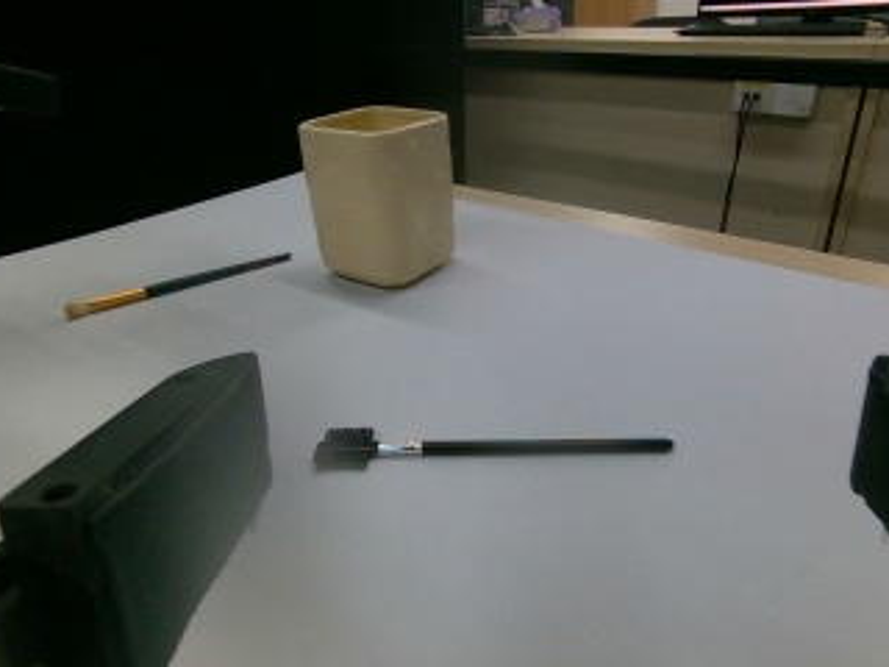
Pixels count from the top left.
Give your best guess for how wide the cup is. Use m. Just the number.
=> 0.098
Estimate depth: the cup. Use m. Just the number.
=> 0.389
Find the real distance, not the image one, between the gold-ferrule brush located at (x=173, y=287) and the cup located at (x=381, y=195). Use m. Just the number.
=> 0.180
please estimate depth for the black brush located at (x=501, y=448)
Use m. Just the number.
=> 0.276
